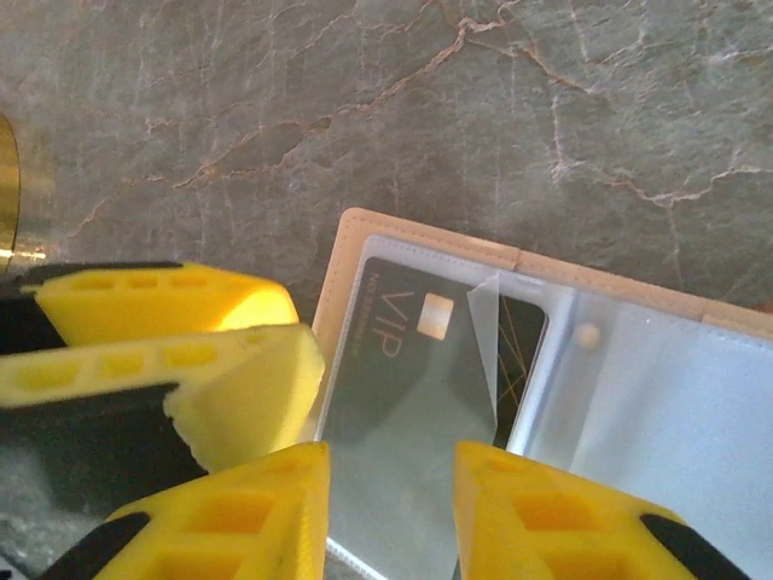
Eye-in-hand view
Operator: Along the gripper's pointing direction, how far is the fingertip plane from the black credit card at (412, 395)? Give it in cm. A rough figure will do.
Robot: Roughly 4 cm
